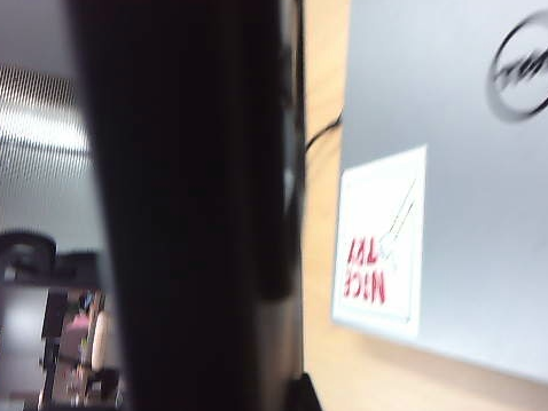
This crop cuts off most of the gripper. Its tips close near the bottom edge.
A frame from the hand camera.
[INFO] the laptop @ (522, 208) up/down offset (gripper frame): down: 22 millimeters
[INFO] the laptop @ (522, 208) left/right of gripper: right
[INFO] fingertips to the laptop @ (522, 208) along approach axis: 98 millimeters
